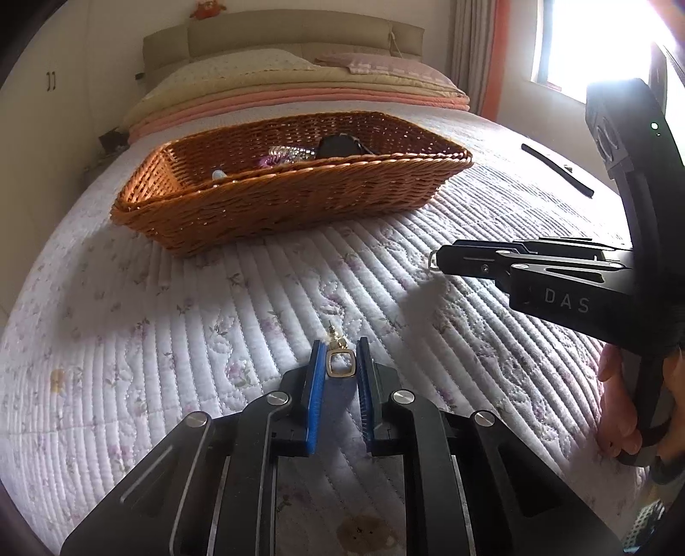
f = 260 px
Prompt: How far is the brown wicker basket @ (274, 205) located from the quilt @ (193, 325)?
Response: About 9.1 centimetres.

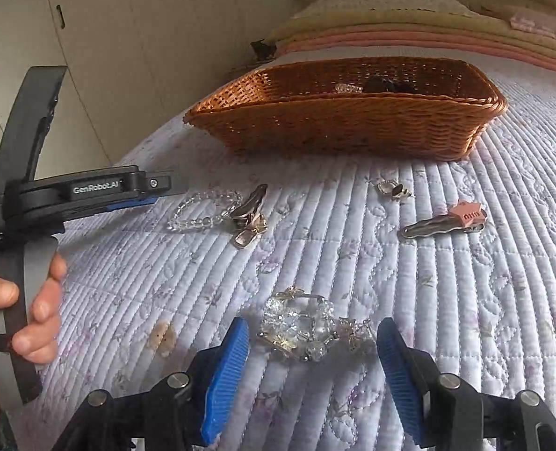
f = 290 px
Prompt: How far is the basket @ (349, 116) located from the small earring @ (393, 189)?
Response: About 6.5 centimetres.

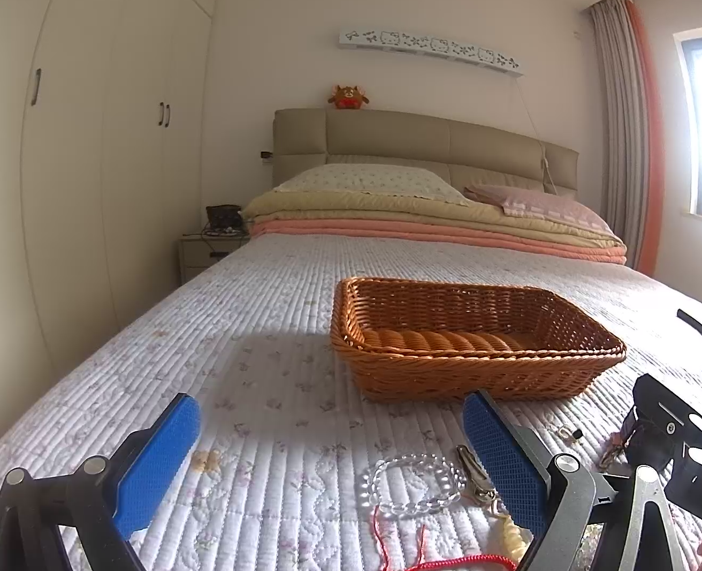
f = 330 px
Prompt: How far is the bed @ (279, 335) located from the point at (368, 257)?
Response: About 47.2 centimetres.

